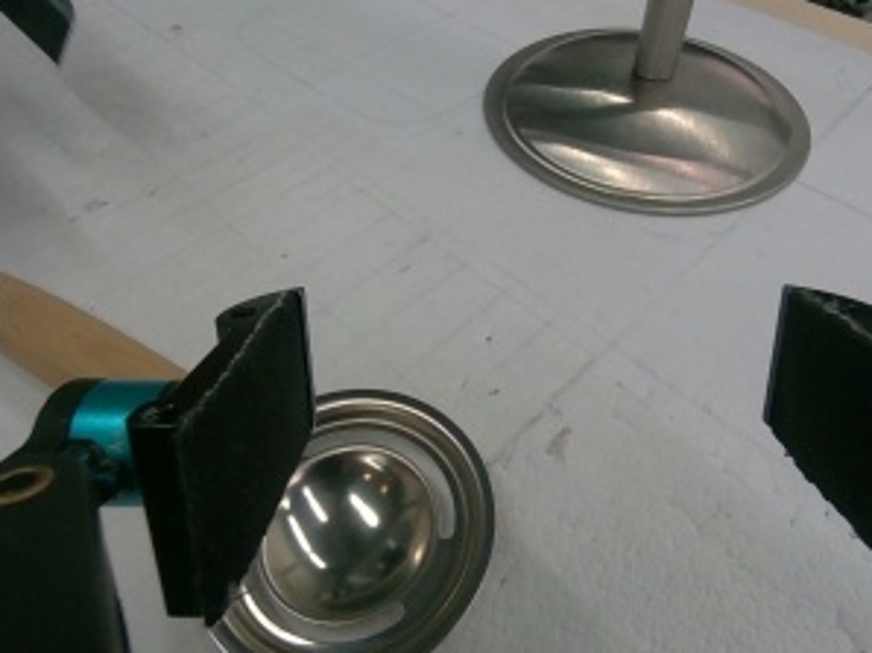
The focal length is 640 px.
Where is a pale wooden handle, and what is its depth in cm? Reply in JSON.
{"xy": [54, 338], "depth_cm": 18.3}
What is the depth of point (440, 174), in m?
0.262
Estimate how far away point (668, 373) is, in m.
0.199
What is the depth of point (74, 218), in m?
0.243
